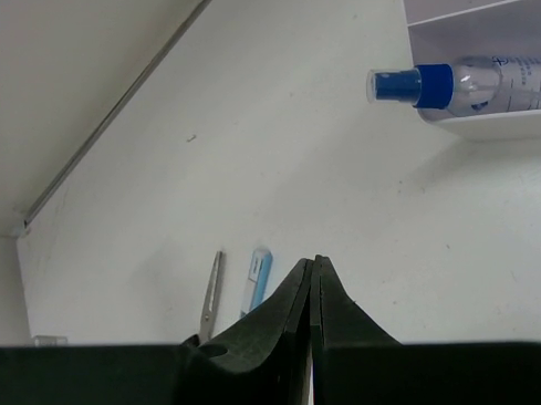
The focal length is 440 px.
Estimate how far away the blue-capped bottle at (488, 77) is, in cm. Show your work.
Actual span ≈ 2.9 cm
Edges: (487, 57), (492, 113)
Span in the image = √((492 - 487)² + (113 - 57)²) = 56 px
Depth = focal length · actual span / span in the image = 440 · 2.9 / 56 = 22.8 cm
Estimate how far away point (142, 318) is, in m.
0.526
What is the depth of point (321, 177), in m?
0.373
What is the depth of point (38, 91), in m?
0.538
